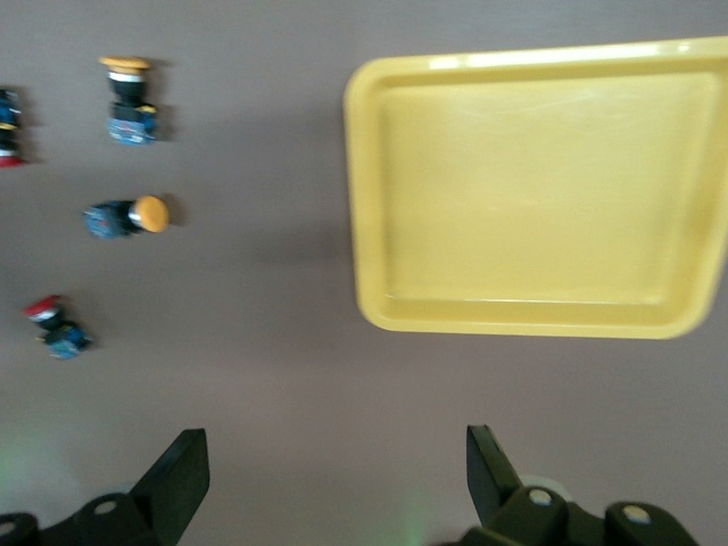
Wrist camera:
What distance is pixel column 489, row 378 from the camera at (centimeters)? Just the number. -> 50.6
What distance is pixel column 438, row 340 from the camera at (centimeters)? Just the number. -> 49.6
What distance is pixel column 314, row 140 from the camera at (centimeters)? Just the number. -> 42.6
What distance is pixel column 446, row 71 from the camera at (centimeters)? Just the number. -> 36.1
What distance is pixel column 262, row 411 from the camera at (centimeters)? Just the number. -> 58.1
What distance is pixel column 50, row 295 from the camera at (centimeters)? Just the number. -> 55.5
